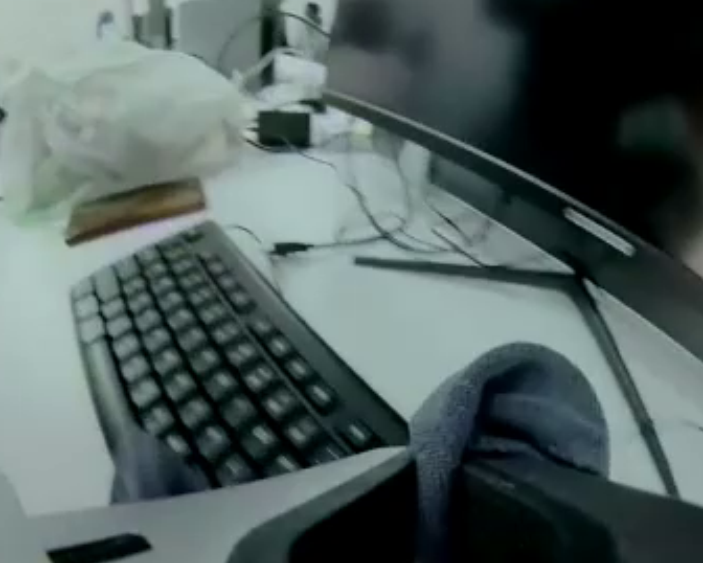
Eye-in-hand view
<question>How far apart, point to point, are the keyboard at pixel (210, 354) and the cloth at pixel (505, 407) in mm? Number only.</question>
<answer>159</answer>
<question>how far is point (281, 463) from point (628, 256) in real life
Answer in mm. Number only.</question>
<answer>226</answer>
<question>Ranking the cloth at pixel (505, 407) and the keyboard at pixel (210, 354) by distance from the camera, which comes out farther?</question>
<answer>keyboard</answer>
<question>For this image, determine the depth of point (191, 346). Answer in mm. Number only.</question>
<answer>185</answer>
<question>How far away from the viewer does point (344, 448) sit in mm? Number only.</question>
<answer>144</answer>
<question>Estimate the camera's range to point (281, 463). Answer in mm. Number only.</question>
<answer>139</answer>
